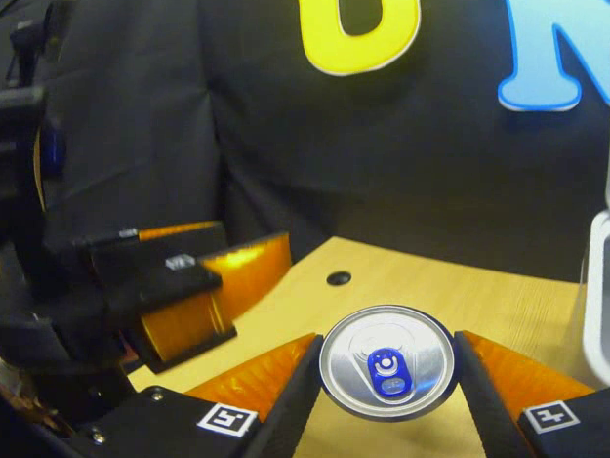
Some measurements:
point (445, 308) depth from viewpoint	53cm
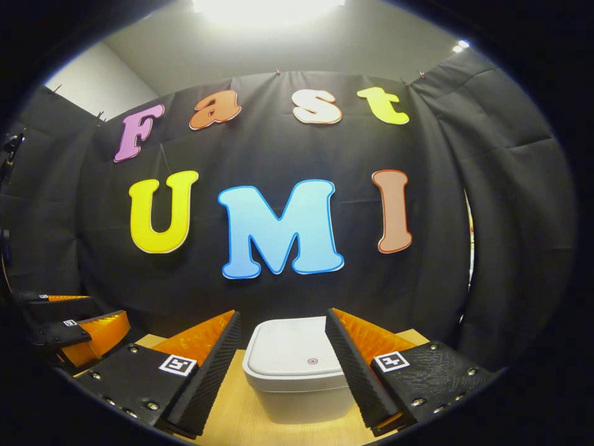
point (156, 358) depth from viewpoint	5cm
